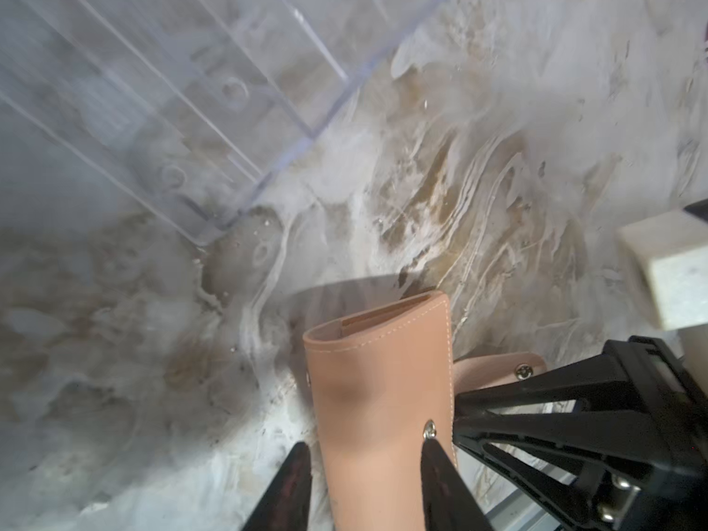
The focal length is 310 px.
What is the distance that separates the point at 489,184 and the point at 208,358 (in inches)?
6.22

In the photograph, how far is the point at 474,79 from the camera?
0.533ft

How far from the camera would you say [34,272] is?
3.57 inches

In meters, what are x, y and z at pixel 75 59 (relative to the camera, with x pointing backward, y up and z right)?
(-0.092, 0.053, -0.076)

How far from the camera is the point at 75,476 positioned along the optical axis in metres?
0.097

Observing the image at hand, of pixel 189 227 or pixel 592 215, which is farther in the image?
pixel 592 215

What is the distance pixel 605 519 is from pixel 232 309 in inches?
6.87

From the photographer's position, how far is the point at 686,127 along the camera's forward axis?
0.970 feet

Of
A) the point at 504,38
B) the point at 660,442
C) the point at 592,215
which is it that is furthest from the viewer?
the point at 592,215

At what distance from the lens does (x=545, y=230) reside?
20.1 cm

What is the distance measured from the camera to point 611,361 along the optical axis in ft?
0.484

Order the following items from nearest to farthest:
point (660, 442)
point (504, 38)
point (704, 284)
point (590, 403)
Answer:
point (704, 284) < point (660, 442) < point (590, 403) < point (504, 38)

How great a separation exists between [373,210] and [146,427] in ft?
0.367

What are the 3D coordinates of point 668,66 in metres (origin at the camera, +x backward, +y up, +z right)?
(-0.265, 0.157, 0.266)

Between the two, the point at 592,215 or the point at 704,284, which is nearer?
the point at 704,284

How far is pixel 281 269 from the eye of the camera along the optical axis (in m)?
0.123

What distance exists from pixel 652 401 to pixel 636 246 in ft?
0.230

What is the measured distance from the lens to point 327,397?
0.381ft

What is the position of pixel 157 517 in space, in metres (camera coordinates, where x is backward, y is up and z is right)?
(-0.108, -0.082, -0.068)

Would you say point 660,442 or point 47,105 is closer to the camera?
point 47,105

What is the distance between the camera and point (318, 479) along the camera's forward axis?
137 mm

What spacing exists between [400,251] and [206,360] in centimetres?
9.0

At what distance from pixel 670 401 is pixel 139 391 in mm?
205
